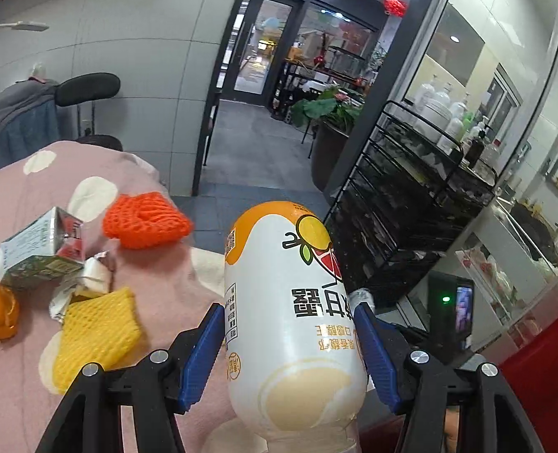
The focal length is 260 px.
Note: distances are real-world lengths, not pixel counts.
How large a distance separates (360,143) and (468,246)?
2.986 ft

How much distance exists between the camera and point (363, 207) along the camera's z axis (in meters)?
1.092

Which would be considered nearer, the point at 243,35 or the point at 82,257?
the point at 82,257

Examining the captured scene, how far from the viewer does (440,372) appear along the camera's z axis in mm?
59

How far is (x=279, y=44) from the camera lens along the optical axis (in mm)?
3364

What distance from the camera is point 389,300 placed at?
1163mm

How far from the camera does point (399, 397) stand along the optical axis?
56 millimetres

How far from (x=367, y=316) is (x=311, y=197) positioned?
1.765 m

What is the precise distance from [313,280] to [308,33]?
4.562 meters

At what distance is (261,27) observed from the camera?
3.155m

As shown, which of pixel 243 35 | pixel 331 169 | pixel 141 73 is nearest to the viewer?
pixel 141 73

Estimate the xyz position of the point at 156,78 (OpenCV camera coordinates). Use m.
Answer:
(-0.575, -0.697, 0.937)

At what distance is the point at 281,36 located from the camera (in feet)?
10.757

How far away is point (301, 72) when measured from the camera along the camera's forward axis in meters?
3.611

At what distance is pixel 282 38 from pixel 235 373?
4.466 m

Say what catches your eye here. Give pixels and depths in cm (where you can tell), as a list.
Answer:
- yellow net (97, 333)
- pink spotted quilt (13, 378)
- crushed carton (42, 251)
- crumpled wrapper (91, 278): 17.4 cm
- orange net (145, 221)

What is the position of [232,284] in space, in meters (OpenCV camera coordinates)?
(-0.022, 0.027, 0.115)

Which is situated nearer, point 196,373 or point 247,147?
point 196,373
